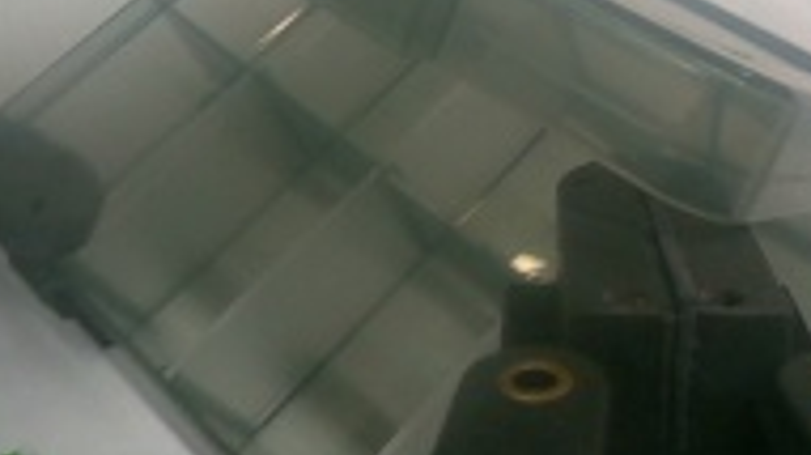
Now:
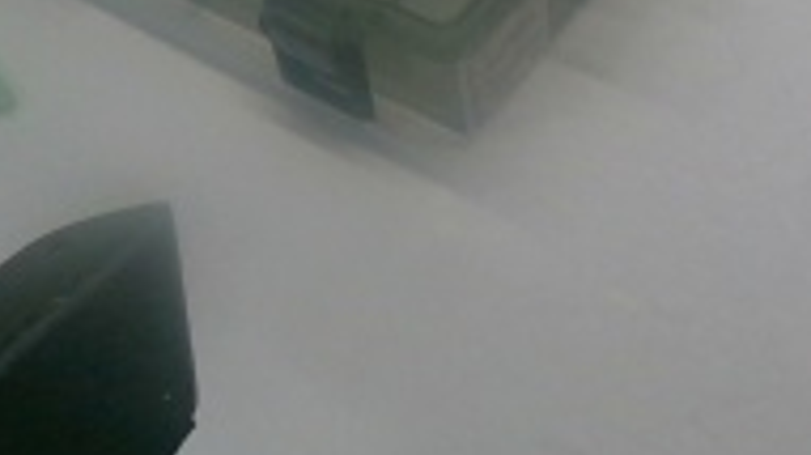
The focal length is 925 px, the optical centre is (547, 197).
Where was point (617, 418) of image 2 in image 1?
out of view
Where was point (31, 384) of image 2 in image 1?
on the gripper
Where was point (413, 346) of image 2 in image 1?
out of view
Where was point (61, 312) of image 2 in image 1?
on the gripper
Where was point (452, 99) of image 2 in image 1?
out of view
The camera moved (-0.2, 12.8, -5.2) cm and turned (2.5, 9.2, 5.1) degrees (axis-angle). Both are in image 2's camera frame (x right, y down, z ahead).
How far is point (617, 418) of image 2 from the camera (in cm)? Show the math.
In image 1: out of view, so can't triangulate
Depth by eye ≈ 19.0 cm
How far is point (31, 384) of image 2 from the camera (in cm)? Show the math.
In image 1: it moves with the camera, so can't triangulate
Depth by eye ≈ 6.6 cm
